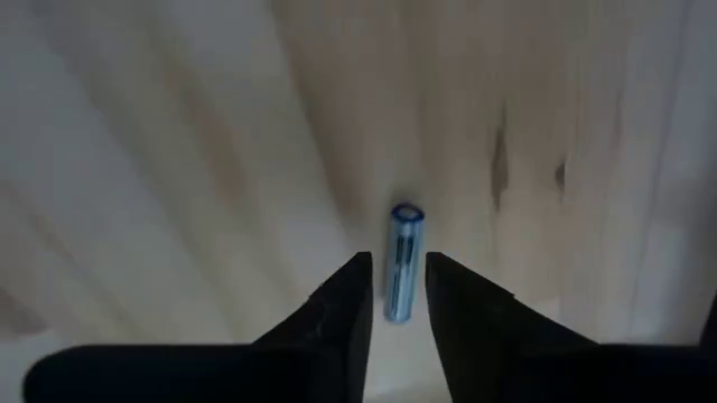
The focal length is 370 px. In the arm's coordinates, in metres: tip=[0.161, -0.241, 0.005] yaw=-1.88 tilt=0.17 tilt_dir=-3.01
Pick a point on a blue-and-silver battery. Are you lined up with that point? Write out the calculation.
Blue-and-silver battery: at (404, 258)
Going straight down, the gripper lands at: (392, 246)
Offset right in the picture ≈ 0.004 m
Offset up in the picture ≈ -0.005 m
Picture right, in the arm's axes = (cos(yaw), sin(yaw)) = (cos(-1.88), sin(-1.88)) = (-0.304, -0.953)
Picture up, in the arm's axes = (-sin(yaw), cos(yaw)) = (0.953, -0.304)
Move = offset right × picture right + offset up × picture up = 0.004 × (-0.304, -0.953) + (-0.005) × (0.953, -0.304) = (-0.006, -0.002) m
Goal = tip + move = (0.161, -0.241) + (-0.006, -0.002) = (0.155, -0.243) m
Length of the move = √((-0.006)² + (-0.002)²) = 0.006 m
Lined up (within 0.02 m)? 0.006 < 0.02, so yes
